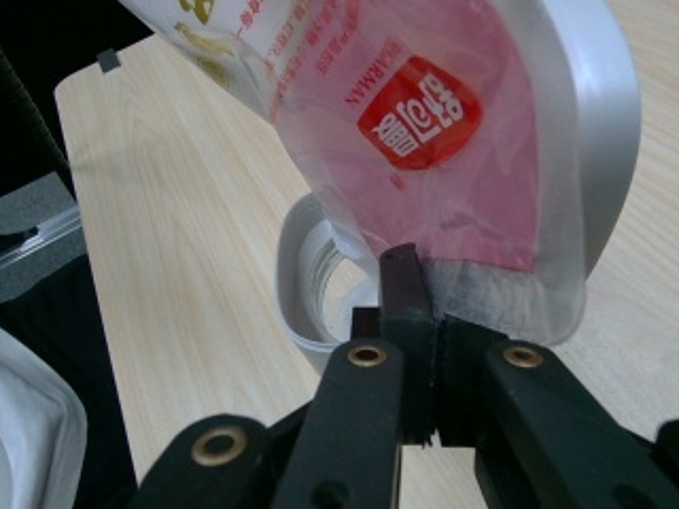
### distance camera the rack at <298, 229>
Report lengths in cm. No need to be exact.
I'd need a view that shows the rack, and this one doesn't.

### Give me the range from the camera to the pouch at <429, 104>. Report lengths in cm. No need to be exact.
~9 cm

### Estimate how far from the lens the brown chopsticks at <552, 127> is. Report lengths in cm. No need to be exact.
I can't see the brown chopsticks here.

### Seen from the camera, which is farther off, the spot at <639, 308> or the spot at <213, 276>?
the spot at <213, 276>

